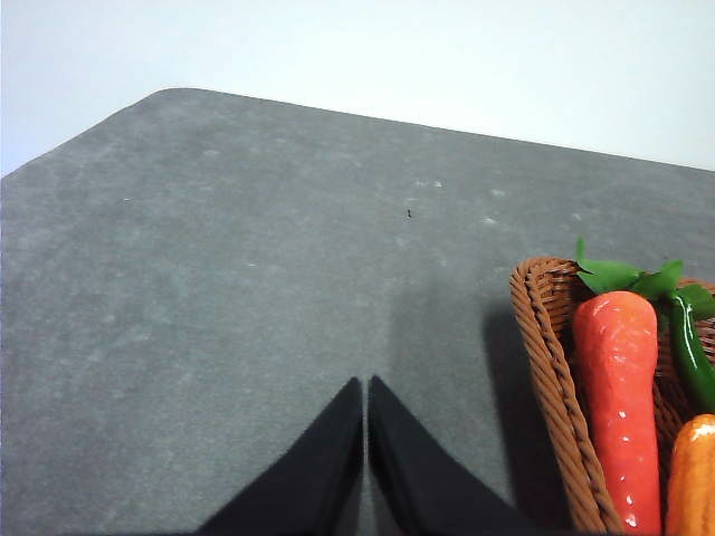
Of the point at (160, 204) and the point at (408, 511), which has the smaller depth?
=> point at (408, 511)
How far does the point at (501, 352) lie from the point of view of this shot? (Unit: m) No need to be exact.
=> 0.33
How far away does the point at (384, 242) sit from the point where this was shot? (Unit: m) No need to be exact.
=> 0.44
Need the camera-distance difference: the point at (87, 83) minus the point at (369, 348). (Unit: m) No need to be exact.
=> 0.41
Straight-line distance, the point at (408, 511) to the point at (384, 242)? (Unit: m) No need to be exact.
=> 0.37
Looking at this photo, what's the depth of the point at (654, 297)? (Unit: m) No need to be exact.
=> 0.29
